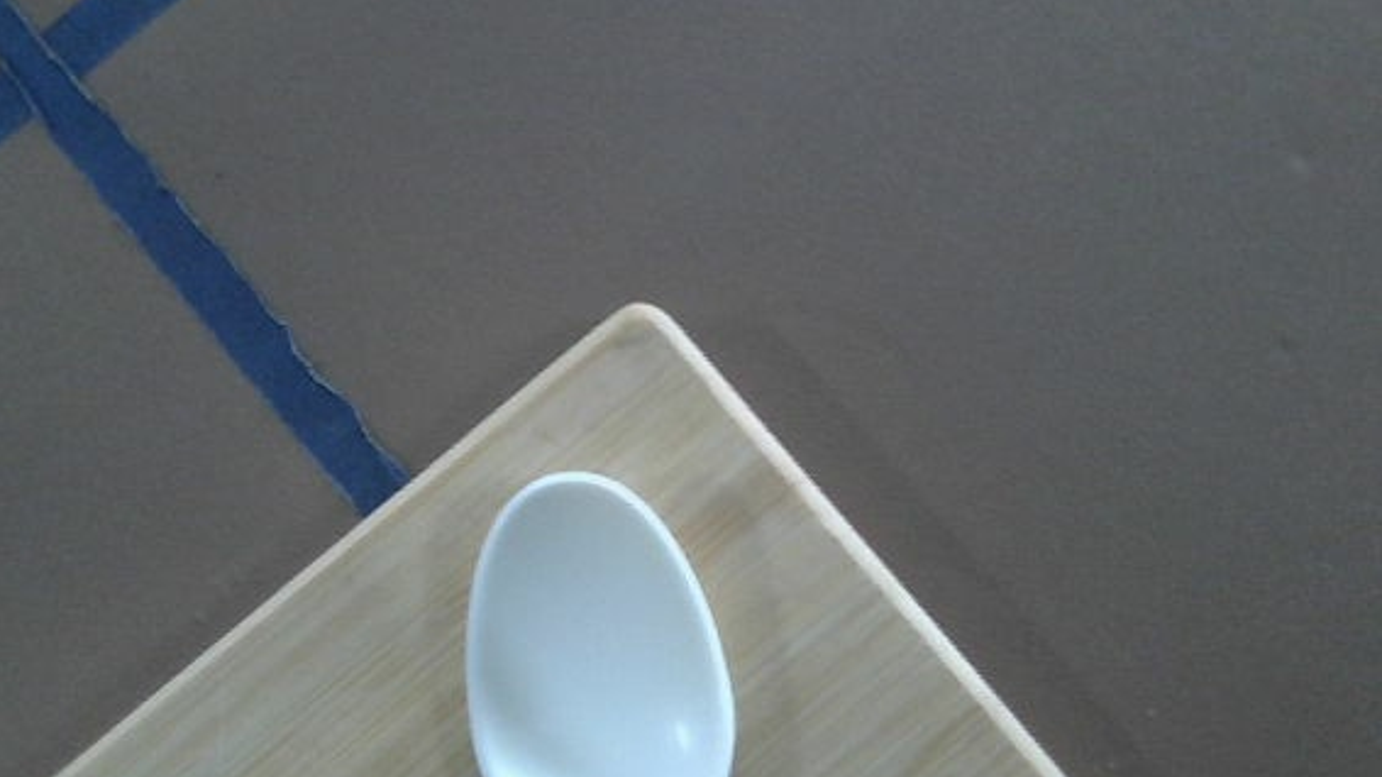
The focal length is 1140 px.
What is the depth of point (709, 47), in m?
0.178
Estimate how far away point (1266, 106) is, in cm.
17.5
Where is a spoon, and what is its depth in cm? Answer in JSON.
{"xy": [601, 714], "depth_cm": 15.0}
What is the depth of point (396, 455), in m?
0.174
